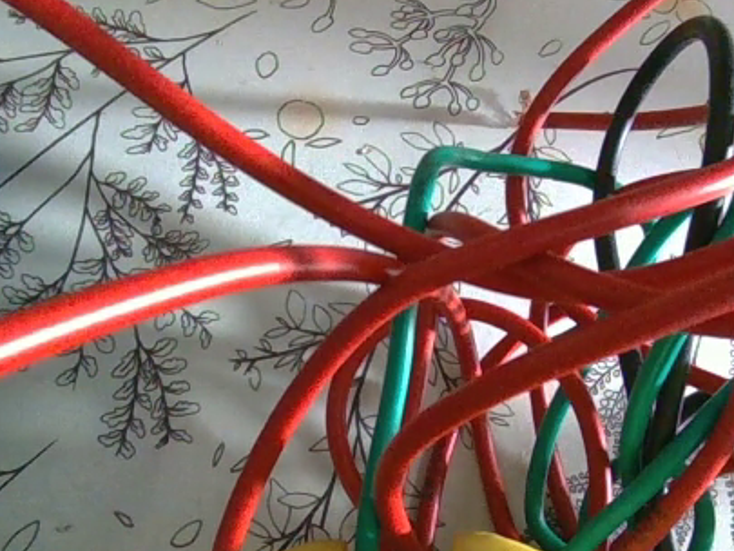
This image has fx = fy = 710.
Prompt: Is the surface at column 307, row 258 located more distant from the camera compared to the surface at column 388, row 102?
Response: no

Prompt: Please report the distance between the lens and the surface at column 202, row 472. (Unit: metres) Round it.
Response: 0.11

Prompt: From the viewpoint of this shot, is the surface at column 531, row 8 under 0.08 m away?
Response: no

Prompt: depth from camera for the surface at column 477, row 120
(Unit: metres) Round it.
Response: 0.14

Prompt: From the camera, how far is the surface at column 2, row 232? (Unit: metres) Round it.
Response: 0.12

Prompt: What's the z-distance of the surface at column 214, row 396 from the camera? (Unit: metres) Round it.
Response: 0.11

